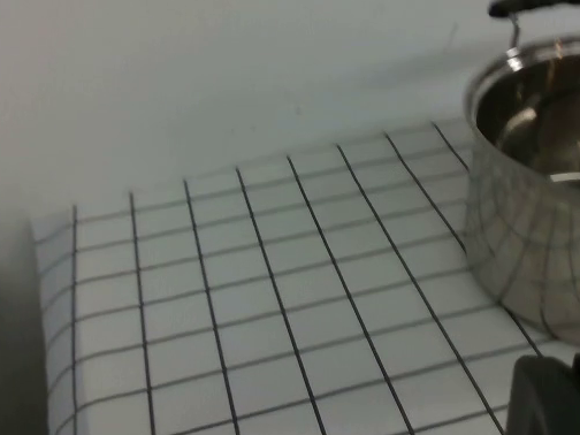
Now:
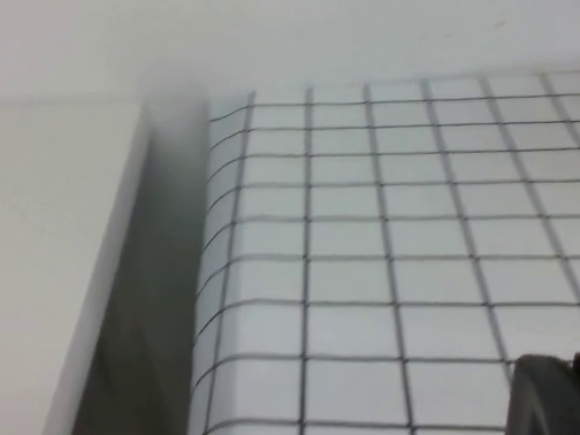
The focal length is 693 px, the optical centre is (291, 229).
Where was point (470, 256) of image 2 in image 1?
[300, 356]
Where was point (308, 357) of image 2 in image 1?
out of view
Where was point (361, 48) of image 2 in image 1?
[173, 150]
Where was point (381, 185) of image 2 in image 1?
[213, 294]
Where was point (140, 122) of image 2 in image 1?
out of view
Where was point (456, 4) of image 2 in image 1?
[251, 99]
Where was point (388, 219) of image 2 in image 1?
[224, 330]
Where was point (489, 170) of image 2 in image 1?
[305, 260]
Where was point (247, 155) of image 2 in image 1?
[81, 283]
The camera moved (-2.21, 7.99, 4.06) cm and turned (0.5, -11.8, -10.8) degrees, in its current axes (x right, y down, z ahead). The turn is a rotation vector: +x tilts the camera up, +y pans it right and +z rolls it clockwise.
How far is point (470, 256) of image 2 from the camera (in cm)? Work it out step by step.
Same point in image 1: (300, 356)
Lens distortion: small
With the camera's turn undone = (300, 356) rotated by (-0.5, 11.8, 10.8) degrees = (419, 378)
Shift in y = 378 − 256 = 122 px
Pixels from centre = 378 − 229 = 149 px
Depth = (focal length × move down − pixels from centre × move ahead) / shift = (693 × 7.99 − 149 × 4.06) / 122 = (5537.07 − 604.94) / 122 = 4932.13 / 122 = 40.4 cm
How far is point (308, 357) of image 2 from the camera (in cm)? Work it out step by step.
Same point in image 1: out of view, so can't triangulate
Depth ≈ 34.9 cm
